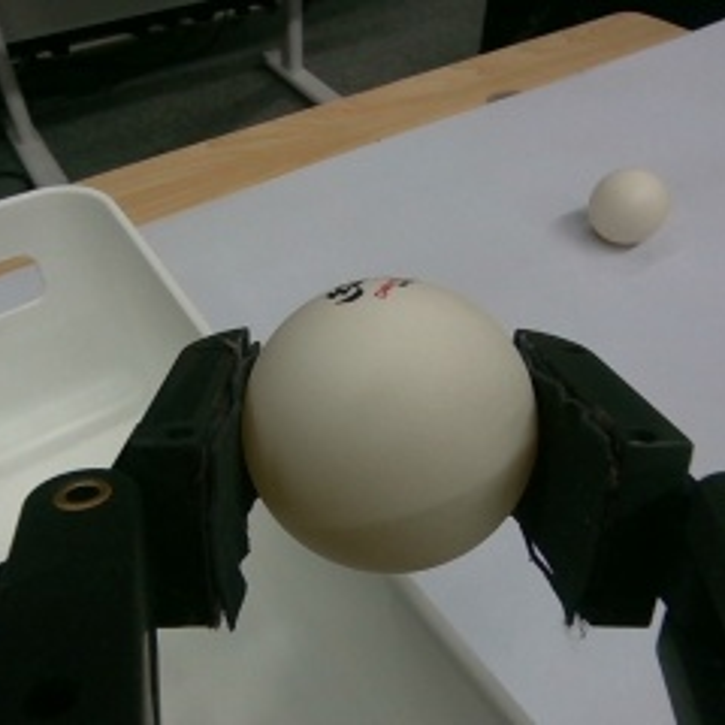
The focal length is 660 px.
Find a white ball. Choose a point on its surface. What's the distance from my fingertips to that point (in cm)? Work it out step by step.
Where the fingertips would meet: at (375, 406), depth ≈ 11.4 cm
White ball: at (629, 203), depth ≈ 34.0 cm
Forward = object depth − fingertip depth = 34.0 − 11.4 = 22.6 cm
Right of the fingertips ≈ 15.2 cm
Down from the fingertips ≈ -9.1 cm
Total distance = √(forward² + right² + down²) = √(22.6² + 15.2² + (-9.1)²) = 28.7 cm
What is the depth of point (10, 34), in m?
1.492
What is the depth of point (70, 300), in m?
0.256
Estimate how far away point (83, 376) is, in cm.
27.7
